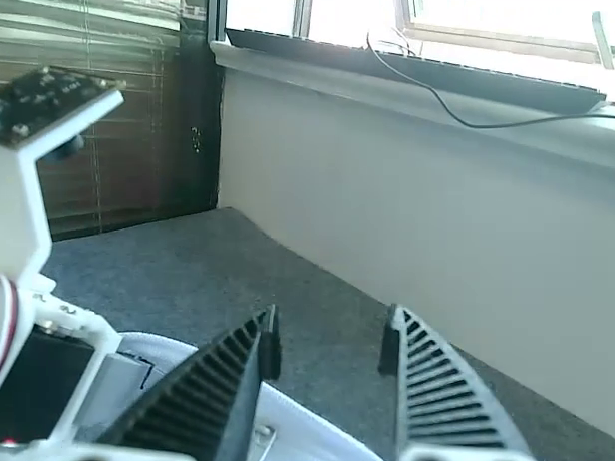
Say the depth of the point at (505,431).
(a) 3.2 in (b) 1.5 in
a
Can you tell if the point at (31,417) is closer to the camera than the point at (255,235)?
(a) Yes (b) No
a
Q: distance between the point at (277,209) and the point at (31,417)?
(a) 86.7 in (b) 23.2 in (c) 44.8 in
b
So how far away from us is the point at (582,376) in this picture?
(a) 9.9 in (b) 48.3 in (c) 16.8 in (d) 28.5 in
c
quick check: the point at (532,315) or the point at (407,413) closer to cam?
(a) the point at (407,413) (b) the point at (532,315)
a
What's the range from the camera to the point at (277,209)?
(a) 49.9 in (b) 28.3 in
b
